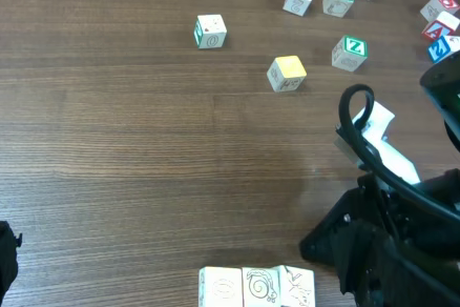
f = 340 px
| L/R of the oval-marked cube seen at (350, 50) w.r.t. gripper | right |
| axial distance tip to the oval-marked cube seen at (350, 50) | 348mm |
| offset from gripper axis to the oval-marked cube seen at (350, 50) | 210mm to the right, then 38mm down |
